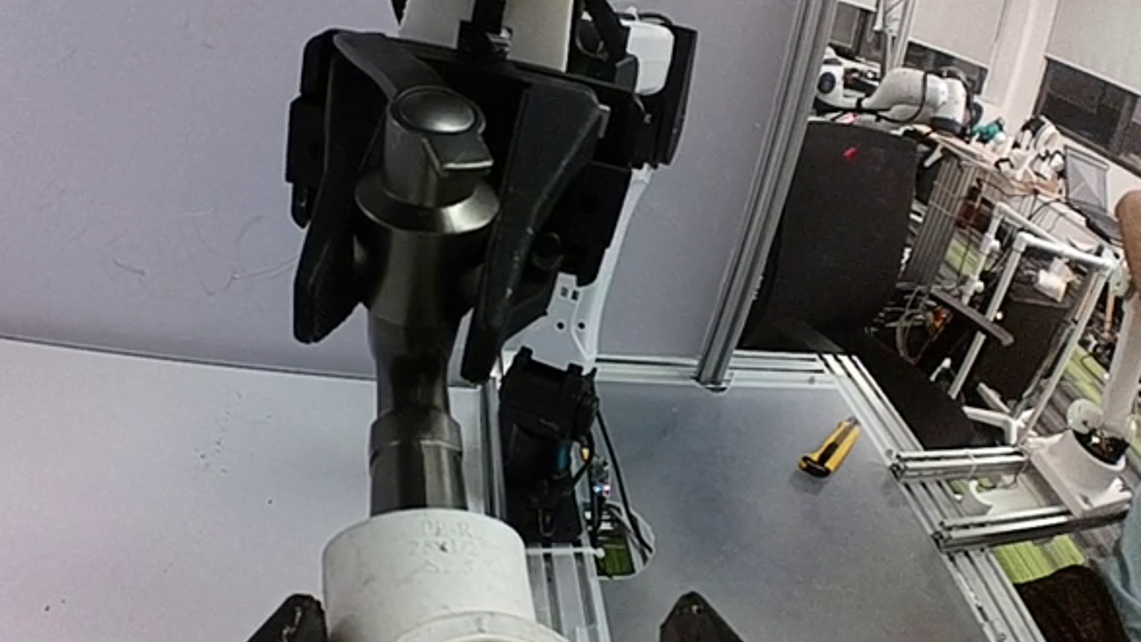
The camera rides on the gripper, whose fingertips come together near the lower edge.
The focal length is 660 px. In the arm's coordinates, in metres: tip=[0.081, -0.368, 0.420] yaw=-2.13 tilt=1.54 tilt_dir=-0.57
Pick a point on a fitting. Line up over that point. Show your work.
Fitting: at (432, 600)
Going straight down, the gripper lands at: (504, 621)
Gap right in the image ≈ -0.012 m
Gap up in the image ≈ 0.000 m
Image right, in the arm's axes = (cos(yaw), sin(yaw)) = (cos(-2.13), sin(-2.13)) = (-0.531, -0.848)
Image up, in the arm's axes = (-sin(yaw), cos(yaw)) = (0.848, -0.531)
Move = gap right × image right + gap up × image up = -0.012 × (-0.531, -0.848) + 0.000 × (0.848, -0.531) = (0.006, 0.010) m
Target = tip + move = (0.081, -0.368) + (0.006, 0.010) = (0.087, -0.358) m
Length of the move = √(0.006² + 0.010²) = 0.012 m
Lined up before the move (within 0.02 m)? 0.012 < 0.02, so yes
